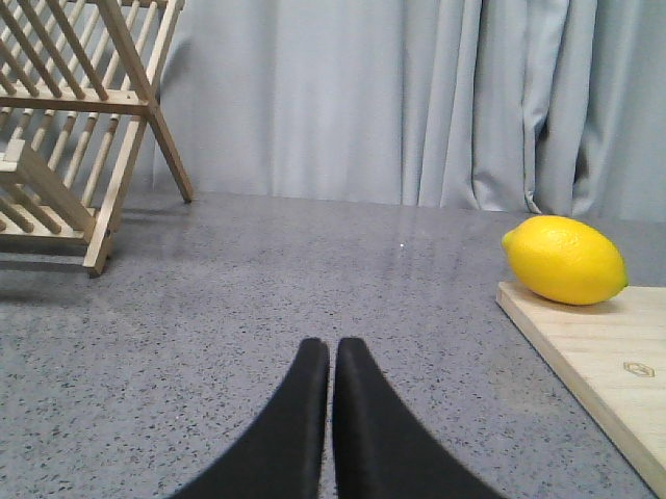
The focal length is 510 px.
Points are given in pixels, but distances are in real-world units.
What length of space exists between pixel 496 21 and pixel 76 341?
630mm

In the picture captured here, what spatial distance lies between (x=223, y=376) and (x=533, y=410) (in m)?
0.18

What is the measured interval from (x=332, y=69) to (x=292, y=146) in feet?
0.41

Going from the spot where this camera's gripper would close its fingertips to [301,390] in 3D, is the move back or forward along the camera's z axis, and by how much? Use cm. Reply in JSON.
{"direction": "back", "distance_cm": 2.8}

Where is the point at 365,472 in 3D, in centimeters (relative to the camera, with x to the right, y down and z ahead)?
(0.4, 3.2, 6.7)

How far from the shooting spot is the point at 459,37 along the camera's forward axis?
0.70 m

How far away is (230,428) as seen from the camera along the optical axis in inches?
10.57

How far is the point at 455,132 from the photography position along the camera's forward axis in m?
0.73

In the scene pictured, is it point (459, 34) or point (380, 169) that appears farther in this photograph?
point (380, 169)

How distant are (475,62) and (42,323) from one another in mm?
606

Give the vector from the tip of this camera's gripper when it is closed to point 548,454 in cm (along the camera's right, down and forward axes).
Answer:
(11.0, 8.2, 14.7)

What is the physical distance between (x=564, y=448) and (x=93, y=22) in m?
0.69

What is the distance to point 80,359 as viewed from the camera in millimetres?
323

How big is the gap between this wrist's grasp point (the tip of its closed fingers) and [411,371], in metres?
0.23

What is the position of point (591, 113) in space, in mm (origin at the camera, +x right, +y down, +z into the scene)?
(368, -164, 739)

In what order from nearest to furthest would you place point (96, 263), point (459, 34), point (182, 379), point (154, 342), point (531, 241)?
1. point (182, 379)
2. point (154, 342)
3. point (531, 241)
4. point (96, 263)
5. point (459, 34)

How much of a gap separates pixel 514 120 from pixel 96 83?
0.53m

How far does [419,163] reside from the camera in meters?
0.77

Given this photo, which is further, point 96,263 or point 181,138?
point 181,138

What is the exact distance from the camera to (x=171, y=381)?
12.04 inches

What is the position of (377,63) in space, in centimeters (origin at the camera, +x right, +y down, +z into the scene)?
(6.1, -23.0, 71.9)

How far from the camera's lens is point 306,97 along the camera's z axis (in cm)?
75.8

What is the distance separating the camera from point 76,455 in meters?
0.24

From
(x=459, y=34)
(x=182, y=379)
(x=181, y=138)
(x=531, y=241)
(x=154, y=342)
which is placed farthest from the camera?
(x=181, y=138)

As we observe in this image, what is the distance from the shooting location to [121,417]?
272 millimetres

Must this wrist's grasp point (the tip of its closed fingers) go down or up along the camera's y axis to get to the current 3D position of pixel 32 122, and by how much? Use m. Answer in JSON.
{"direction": "up", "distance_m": 0.144}

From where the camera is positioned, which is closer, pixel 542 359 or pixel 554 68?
pixel 542 359
